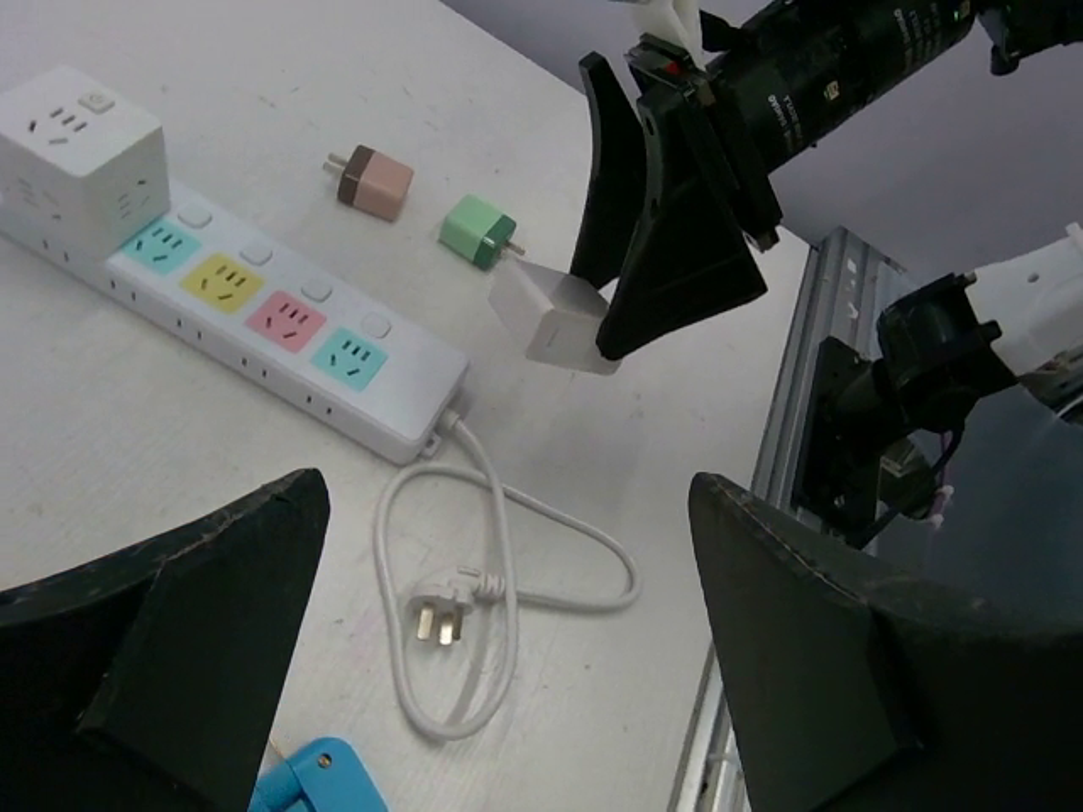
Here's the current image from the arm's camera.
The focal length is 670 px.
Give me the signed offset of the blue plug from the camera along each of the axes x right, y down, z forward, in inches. -3.5, 6.3, 11.3
